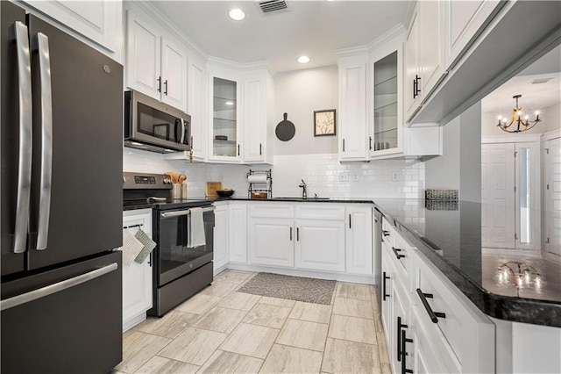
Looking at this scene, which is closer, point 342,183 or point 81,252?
point 81,252

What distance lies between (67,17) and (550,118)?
3493mm

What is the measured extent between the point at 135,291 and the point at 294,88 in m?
3.05

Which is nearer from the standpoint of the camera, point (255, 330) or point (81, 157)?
point (81, 157)

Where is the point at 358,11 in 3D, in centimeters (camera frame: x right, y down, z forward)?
(71, -159, 239)

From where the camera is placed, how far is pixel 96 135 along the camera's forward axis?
127 centimetres

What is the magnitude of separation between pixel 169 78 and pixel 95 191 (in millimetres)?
1775

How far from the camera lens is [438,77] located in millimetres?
1461

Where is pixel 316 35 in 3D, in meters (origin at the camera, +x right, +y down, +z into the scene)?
(0.39, -1.61, 2.79)

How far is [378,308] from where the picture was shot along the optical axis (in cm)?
219

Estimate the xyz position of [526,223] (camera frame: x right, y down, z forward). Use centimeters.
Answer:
(105, 16, 112)

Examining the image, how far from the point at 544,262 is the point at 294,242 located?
2524 mm

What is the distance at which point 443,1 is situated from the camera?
1373mm

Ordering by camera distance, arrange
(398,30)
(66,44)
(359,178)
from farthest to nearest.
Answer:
(359,178), (398,30), (66,44)

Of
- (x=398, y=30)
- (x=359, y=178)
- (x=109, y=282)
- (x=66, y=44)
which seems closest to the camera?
(x=66, y=44)

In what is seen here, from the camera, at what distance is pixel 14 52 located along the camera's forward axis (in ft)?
3.10

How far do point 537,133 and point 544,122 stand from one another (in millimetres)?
743

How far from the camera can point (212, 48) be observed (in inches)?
122

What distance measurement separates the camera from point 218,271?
3.07 m

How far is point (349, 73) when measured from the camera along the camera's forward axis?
10.2 ft

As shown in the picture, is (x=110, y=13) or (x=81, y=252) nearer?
(x=81, y=252)

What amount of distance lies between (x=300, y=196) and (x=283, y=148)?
706 mm

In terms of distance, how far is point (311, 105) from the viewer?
11.8ft
